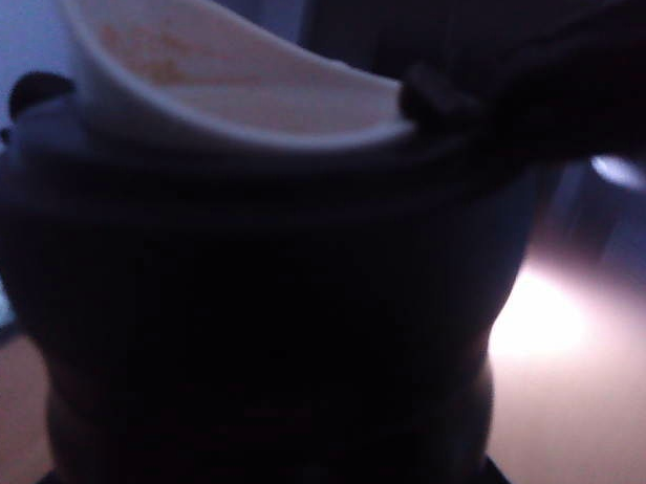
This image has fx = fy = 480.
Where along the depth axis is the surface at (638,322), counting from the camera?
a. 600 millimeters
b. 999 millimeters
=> b
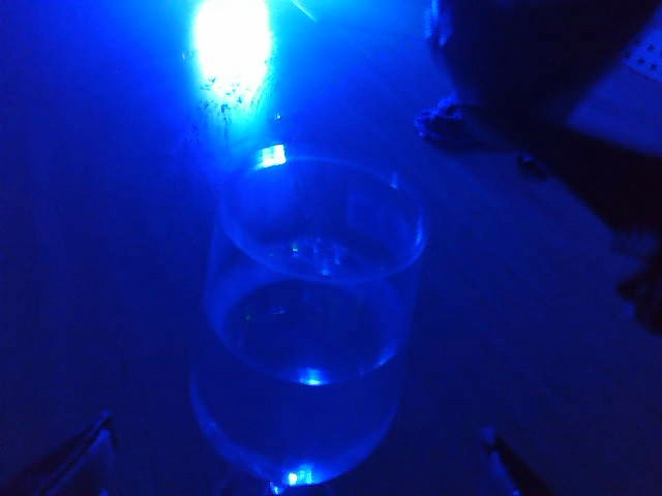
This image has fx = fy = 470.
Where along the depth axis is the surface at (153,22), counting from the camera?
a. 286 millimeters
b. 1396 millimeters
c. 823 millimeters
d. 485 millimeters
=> c
